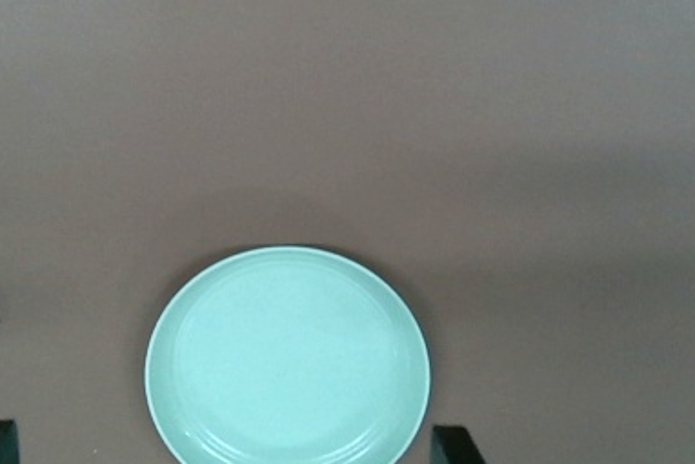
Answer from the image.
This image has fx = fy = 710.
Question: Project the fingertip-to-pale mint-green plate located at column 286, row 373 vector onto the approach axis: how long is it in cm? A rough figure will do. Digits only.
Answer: 33

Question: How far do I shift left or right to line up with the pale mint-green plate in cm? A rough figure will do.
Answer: 2 right

